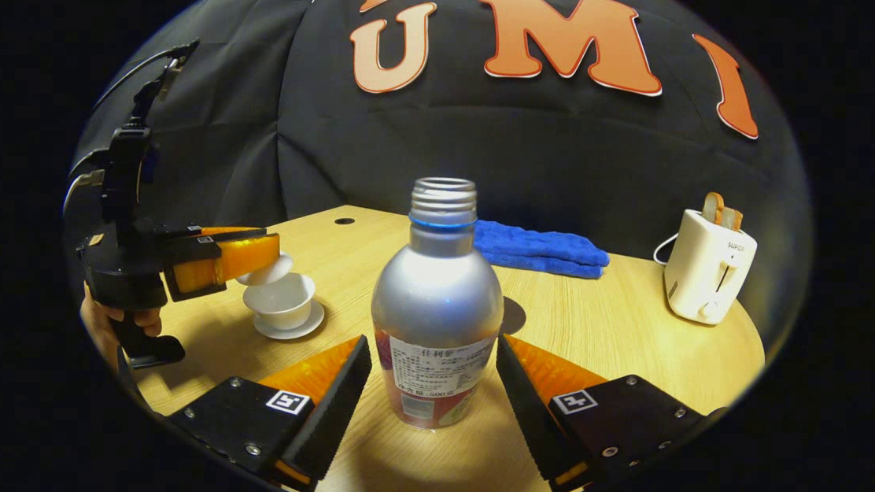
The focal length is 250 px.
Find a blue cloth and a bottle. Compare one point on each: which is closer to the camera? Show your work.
Blue cloth: pixel (561, 253), depth: about 37.6 cm
Bottle: pixel (439, 301), depth: about 8.8 cm
Depths: 8.8 < 37.6
Closer: bottle
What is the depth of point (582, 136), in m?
0.350
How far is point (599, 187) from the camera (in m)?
0.375
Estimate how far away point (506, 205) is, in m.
0.493
